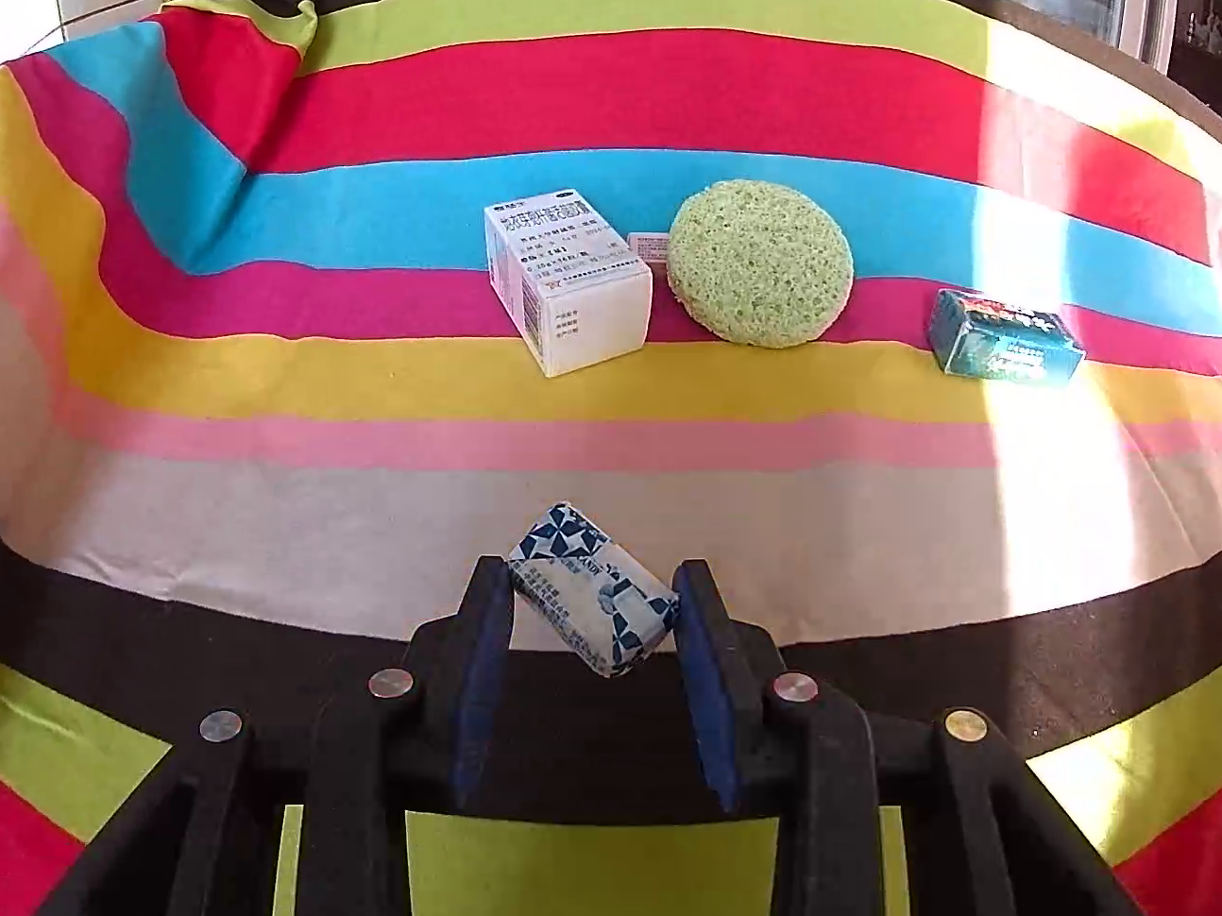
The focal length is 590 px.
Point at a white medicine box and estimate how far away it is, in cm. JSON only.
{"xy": [567, 283], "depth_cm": 18.9}
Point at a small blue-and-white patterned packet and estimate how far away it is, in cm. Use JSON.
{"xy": [592, 590], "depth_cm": 11.2}
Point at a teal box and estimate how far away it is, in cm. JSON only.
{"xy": [1003, 337], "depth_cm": 18.9}
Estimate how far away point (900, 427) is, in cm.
18.7
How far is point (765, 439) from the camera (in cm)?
18.5
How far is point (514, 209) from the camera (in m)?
0.219
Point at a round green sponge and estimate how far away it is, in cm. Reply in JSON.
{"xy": [760, 262], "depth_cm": 22.3}
